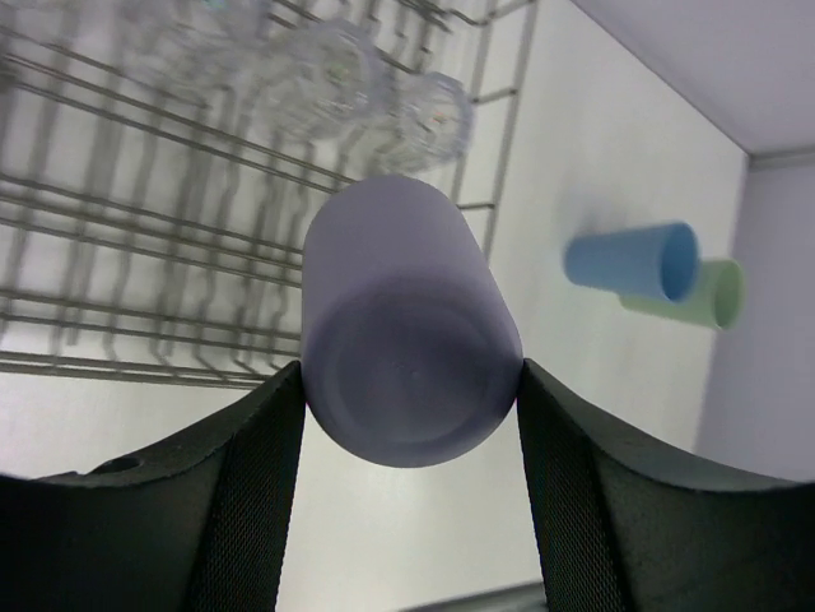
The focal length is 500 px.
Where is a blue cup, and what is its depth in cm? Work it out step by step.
Position in the image: (650, 262)
Edges: (627, 230), (636, 294)
Size in the image = sqrt((636 - 627)^2 + (294 - 230)^2) = 65 px
Actual size ≈ 6.9 cm
Distance = focal length * actual size / size in the image = 500 * 6.9 / 65 = 53.1 cm
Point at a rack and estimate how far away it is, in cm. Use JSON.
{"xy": [154, 217], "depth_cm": 34.7}
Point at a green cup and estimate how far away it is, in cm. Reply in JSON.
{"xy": [715, 302], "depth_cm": 61.9}
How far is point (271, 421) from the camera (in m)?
0.11
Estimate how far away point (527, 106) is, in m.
0.56
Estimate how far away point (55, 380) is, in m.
0.33
